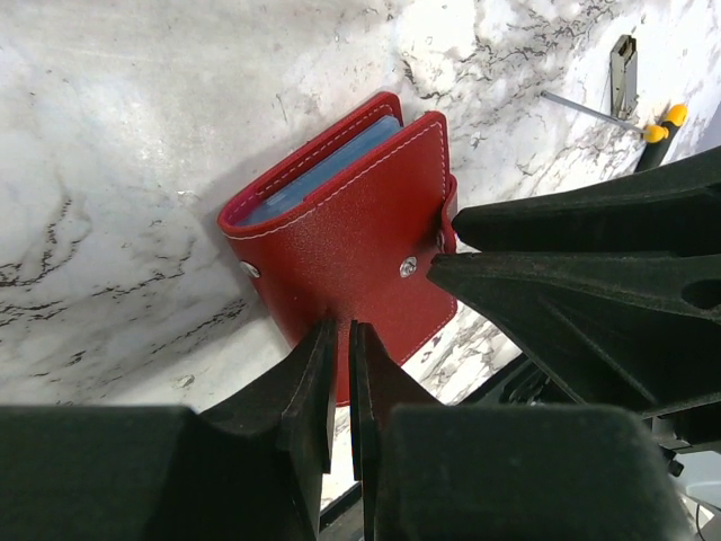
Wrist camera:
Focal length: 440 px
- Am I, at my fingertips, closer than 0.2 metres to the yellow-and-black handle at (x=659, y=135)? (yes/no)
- no
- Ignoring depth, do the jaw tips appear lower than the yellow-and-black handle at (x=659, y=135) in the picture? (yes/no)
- yes
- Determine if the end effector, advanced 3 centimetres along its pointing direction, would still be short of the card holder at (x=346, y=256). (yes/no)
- no
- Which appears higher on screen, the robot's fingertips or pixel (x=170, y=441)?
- the robot's fingertips
